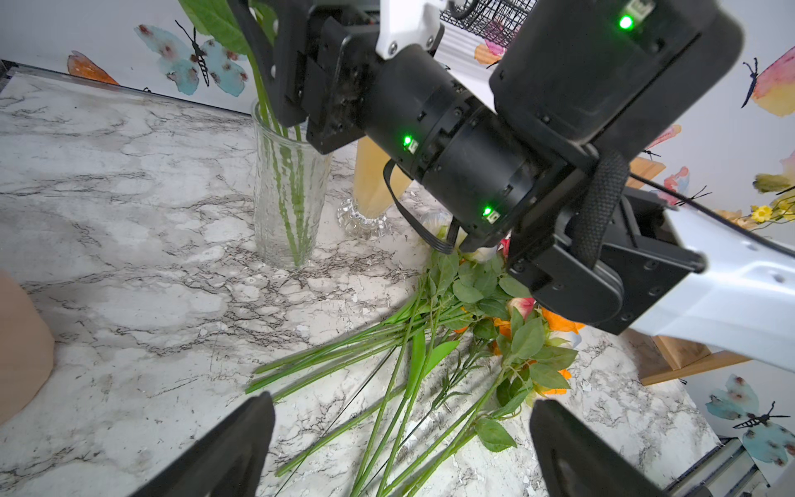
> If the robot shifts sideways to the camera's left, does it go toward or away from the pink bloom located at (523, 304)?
away from
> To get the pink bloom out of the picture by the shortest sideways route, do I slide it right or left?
right
